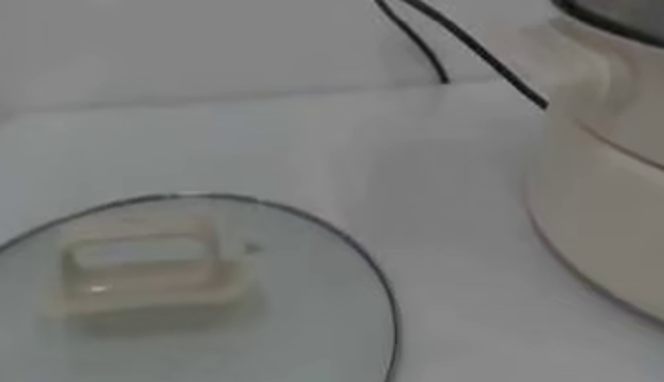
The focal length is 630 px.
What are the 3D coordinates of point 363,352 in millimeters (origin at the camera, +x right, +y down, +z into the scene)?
(16, 85, 328)

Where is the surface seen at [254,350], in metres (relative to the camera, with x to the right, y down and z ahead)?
(-0.041, 0.085, 0.327)

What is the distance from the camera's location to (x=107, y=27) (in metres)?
0.588

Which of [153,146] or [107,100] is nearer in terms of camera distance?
[153,146]

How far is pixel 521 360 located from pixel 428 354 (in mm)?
48

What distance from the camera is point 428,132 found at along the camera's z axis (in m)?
0.579

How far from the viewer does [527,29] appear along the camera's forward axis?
0.382m

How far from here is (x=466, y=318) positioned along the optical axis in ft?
1.174

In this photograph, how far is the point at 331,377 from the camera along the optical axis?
31.2cm

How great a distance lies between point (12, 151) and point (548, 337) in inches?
18.29

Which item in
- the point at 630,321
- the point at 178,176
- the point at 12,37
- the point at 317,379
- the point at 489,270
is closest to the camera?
the point at 317,379

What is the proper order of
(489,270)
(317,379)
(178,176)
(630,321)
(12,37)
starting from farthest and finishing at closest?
1. (12,37)
2. (178,176)
3. (489,270)
4. (630,321)
5. (317,379)

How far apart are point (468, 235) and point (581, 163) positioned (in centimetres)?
9.2

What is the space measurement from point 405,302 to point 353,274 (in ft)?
0.120

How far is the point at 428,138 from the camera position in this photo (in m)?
0.567

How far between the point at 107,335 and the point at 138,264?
1.72 inches

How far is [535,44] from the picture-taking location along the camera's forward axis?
0.362m

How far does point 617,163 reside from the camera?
0.341m

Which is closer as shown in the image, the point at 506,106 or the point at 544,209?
the point at 544,209

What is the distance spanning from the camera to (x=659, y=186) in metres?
0.322

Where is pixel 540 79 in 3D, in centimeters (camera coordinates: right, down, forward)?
(10.4, -5.5, 33.5)

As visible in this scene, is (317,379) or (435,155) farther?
(435,155)

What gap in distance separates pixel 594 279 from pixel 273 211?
8.30 inches
